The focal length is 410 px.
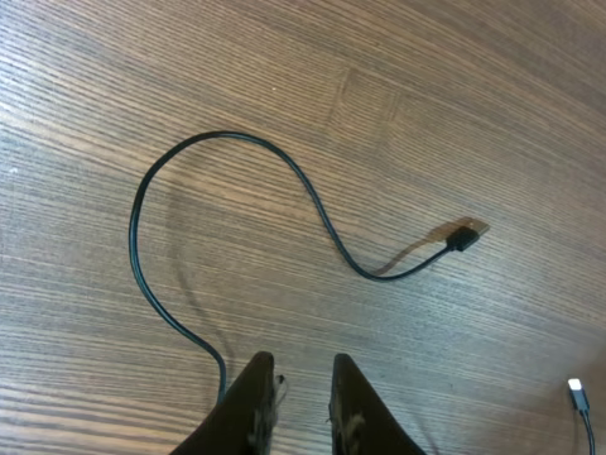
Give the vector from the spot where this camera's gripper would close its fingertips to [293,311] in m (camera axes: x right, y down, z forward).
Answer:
(-0.006, 0.017, 0.155)

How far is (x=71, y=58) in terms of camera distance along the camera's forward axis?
0.649 feet

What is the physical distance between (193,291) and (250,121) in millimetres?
100

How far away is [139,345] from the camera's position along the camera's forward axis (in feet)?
0.741

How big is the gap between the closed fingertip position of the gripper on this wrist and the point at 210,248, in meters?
0.146

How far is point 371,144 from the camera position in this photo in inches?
9.84

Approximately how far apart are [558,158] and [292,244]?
0.684ft

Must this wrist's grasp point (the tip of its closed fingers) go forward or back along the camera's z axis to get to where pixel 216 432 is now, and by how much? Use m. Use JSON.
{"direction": "back", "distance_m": 0.036}

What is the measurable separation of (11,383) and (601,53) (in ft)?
1.410

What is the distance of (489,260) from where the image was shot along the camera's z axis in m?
0.289

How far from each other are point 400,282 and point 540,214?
12.3cm

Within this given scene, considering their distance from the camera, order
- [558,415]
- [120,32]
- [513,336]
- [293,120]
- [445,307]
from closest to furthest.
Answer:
1. [120,32]
2. [293,120]
3. [445,307]
4. [513,336]
5. [558,415]

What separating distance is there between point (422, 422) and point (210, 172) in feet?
0.748

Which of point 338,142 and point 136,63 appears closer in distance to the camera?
point 136,63

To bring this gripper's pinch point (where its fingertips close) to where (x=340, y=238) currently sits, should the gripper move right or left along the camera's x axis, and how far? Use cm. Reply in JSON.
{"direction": "right", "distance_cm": 2.3}

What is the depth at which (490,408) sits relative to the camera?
0.309m

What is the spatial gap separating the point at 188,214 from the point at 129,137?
4.9cm

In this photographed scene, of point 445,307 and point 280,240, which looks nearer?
point 280,240

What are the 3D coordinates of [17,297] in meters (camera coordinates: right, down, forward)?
(-0.143, 0.035, 0.205)

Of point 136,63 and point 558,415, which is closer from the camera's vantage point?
point 136,63

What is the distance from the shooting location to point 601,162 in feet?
1.010

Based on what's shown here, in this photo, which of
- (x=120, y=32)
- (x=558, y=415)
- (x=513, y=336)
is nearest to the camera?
(x=120, y=32)

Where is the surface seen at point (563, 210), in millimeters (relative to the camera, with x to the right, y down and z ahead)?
(196, -13, 303)

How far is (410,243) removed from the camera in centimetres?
26.8

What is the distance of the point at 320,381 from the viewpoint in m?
0.262

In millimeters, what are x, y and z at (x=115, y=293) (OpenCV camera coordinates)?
(-100, 35, 218)

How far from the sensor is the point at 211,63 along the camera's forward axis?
0.217 meters
